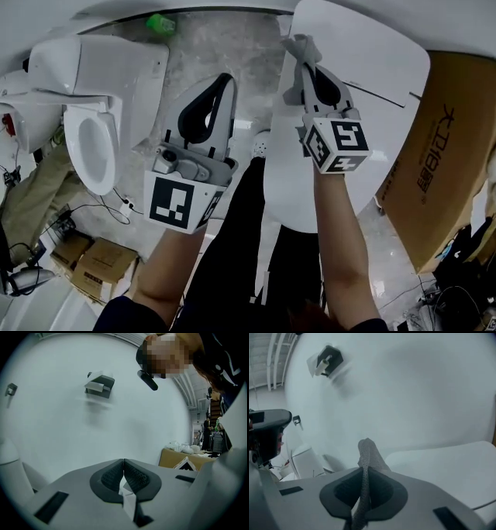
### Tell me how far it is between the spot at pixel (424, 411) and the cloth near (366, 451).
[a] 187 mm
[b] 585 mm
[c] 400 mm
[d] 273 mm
d

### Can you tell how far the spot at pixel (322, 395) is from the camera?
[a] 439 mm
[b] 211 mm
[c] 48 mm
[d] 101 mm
a

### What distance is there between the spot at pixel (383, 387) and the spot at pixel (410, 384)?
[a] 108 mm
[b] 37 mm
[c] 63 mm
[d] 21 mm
a

